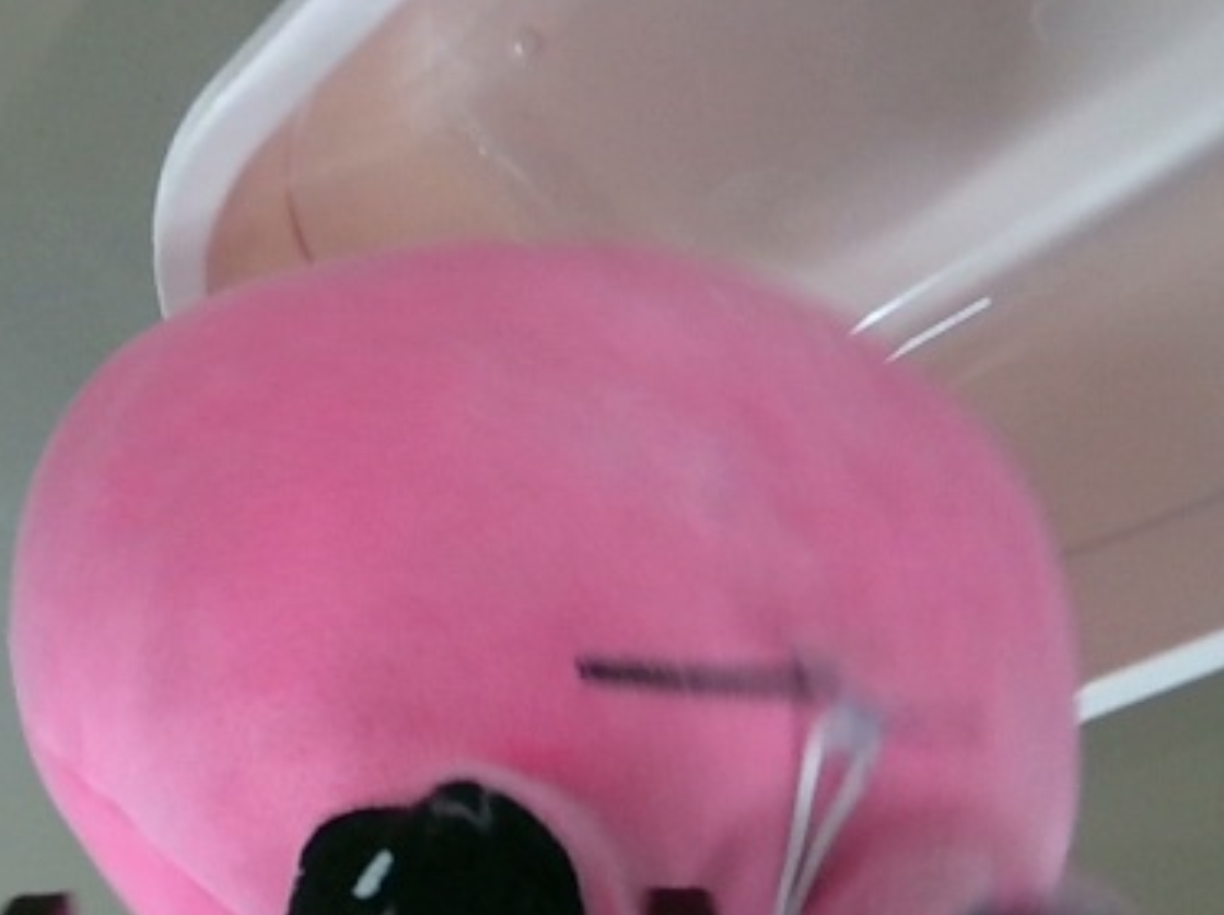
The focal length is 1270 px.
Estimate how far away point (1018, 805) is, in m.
0.17
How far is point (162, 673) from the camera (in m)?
0.17
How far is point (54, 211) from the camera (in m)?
0.42
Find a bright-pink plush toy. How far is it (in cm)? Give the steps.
Location: (513, 585)
Endpoints: (127, 898), (1024, 494)
Span in the image = √((1024 − 127)² + (898 − 494)²) = 984 px
Physical span ≈ 14.7 cm
Depth = focal length × physical span ÷ span in the image = 1270 × 14.7 ÷ 984 = 19.0 cm
